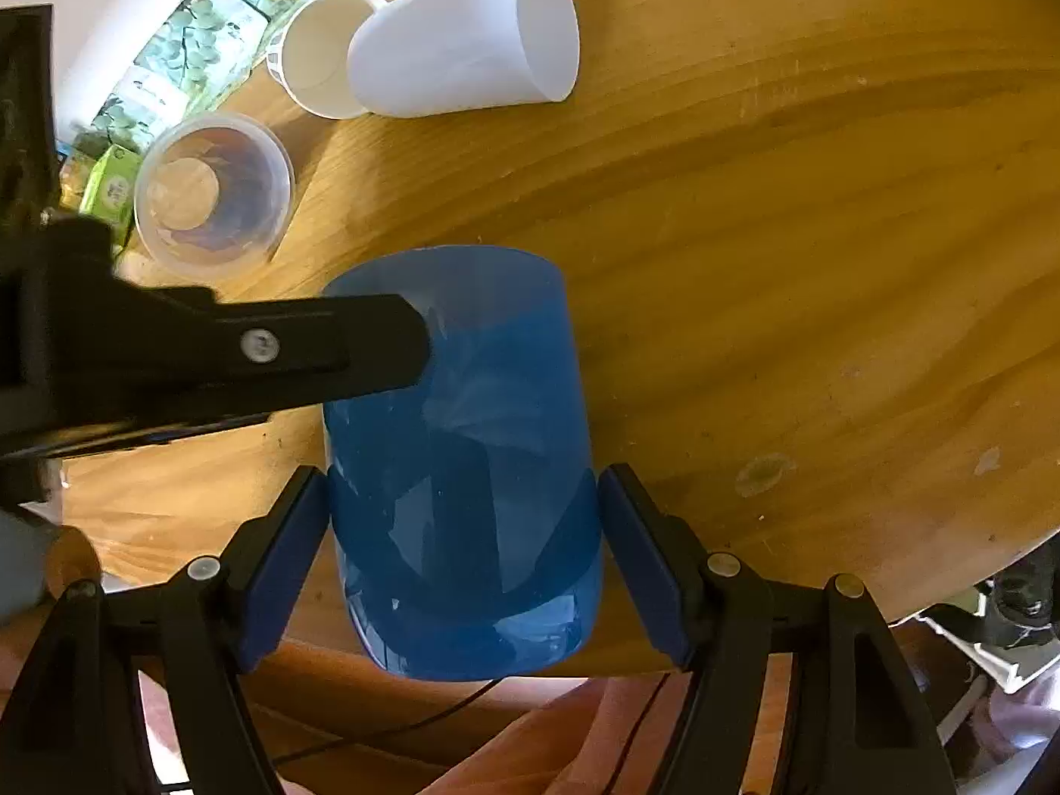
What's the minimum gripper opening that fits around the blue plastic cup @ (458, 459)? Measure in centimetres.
6.1
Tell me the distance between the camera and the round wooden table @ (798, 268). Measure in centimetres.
11.3
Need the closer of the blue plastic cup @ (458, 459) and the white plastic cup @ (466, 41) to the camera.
blue plastic cup
